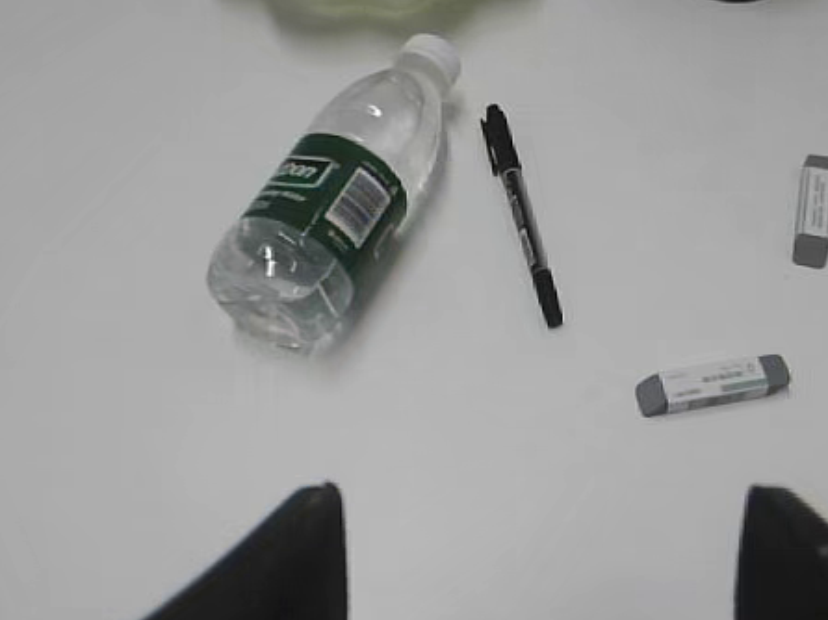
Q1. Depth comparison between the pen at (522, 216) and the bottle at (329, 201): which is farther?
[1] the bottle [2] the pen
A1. 2

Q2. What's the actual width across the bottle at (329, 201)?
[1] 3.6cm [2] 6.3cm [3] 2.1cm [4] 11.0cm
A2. 2

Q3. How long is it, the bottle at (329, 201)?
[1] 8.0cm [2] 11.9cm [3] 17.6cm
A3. 3

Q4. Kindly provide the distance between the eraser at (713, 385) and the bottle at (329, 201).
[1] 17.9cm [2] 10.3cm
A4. 1

